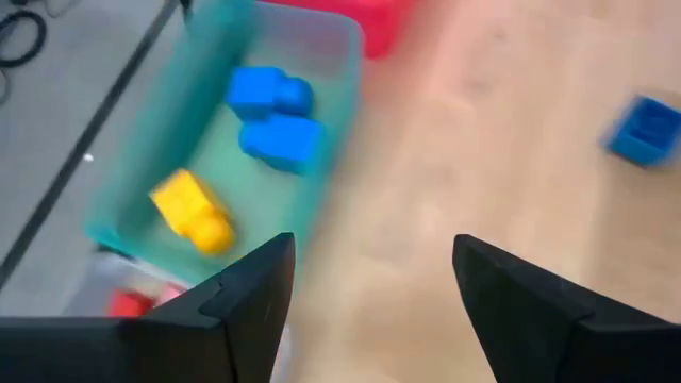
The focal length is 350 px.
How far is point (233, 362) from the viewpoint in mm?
62

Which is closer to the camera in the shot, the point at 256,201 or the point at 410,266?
the point at 410,266

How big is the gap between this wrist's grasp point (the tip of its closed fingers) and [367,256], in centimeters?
13.1

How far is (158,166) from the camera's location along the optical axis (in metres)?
0.249

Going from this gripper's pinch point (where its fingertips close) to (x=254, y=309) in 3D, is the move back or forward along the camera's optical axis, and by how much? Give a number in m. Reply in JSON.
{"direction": "back", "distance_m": 0.038}

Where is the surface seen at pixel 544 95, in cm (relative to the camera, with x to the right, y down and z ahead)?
(14.8, -7.3, 25.2)

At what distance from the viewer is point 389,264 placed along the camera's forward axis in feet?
0.768

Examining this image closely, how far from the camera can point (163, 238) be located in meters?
0.259

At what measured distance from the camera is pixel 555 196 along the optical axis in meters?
0.230

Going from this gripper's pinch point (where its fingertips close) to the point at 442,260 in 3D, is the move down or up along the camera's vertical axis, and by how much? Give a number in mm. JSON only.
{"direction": "down", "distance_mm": 25}

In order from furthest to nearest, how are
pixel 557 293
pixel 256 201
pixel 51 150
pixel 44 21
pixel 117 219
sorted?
1. pixel 44 21
2. pixel 51 150
3. pixel 256 201
4. pixel 117 219
5. pixel 557 293

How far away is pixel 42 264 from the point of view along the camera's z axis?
122.5 centimetres

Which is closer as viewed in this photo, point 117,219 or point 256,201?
point 117,219

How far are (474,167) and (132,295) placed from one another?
0.242 metres

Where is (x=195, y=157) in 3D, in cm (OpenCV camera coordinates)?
(-11.9, -2.9, 27.6)

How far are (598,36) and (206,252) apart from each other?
1.080 ft

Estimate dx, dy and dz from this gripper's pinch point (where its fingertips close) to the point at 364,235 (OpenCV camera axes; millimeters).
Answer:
(5, 10, 133)

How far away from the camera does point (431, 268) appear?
0.229 m

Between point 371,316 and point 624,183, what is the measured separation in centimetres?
18.8

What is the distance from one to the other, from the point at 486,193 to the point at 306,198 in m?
0.124

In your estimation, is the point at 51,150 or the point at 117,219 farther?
the point at 51,150

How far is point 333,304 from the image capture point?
0.232 m

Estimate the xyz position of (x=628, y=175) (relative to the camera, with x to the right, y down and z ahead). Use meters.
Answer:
(0.189, -0.013, 0.226)

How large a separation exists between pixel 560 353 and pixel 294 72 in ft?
0.900

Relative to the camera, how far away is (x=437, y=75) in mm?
270

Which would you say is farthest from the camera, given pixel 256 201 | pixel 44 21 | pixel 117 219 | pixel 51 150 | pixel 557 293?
pixel 44 21

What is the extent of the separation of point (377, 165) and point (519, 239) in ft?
0.357
